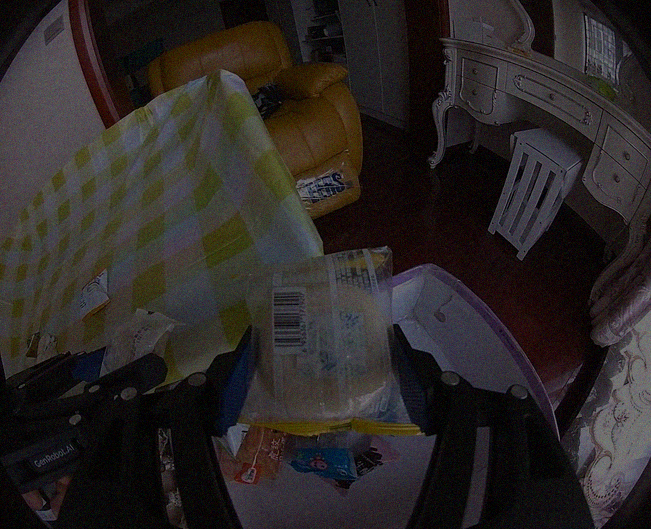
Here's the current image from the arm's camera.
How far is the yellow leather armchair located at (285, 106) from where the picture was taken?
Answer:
Estimated at 1003 millimetres.
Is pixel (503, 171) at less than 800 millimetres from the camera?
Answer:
No.
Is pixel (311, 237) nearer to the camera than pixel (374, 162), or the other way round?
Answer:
Pixel (311, 237) is in front.
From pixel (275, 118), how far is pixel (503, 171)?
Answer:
I'd say 1394 millimetres.
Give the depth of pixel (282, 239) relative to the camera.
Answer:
Somewhere near 230 millimetres.
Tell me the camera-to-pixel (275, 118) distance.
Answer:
873 millimetres from the camera.
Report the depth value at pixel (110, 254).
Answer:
It's roughly 300 millimetres from the lens.
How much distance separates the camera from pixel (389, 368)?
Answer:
That's 93 millimetres.
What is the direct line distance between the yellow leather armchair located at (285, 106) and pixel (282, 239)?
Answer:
About 1083 millimetres.
